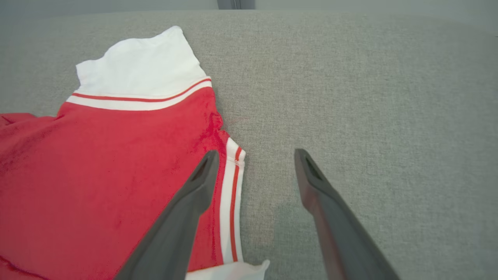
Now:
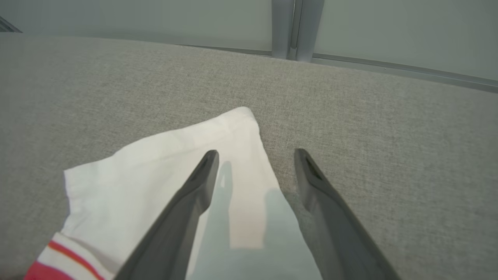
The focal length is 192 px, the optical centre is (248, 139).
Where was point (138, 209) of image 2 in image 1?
[124, 79]
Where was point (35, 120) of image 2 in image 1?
[47, 54]
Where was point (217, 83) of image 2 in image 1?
[168, 16]
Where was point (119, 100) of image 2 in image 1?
[104, 34]
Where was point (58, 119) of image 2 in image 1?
[64, 51]
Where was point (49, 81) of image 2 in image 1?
[52, 33]
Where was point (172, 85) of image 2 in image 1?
[139, 21]
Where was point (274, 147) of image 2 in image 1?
[203, 41]
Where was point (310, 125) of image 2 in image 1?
[225, 28]
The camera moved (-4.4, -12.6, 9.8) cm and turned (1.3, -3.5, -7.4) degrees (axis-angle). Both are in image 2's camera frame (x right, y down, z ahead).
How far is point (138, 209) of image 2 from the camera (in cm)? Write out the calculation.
Match in image 1: (124, 79)
Lens distortion: small
Corrected for the turn = (124, 79) rotated by (-1.3, 3.5, 7.4) degrees = (149, 72)
Parallax in y = 72 − 209 = -137 px
Pixels from centre = 72 − 139 = -67 px
Depth = (focal length × move down − pixels from centre × move ahead) / parallax = (192 × (-12.6) − (-67) × 9.8) / (-137) = (-2419.2 − (-656.6)) / (-137) = -1762.6 / (-137) = 12.9 cm
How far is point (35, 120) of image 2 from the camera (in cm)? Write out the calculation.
Match in image 1: (47, 54)
Lens distortion: too large to triangulate
Estimated depth ≈ 16.9 cm
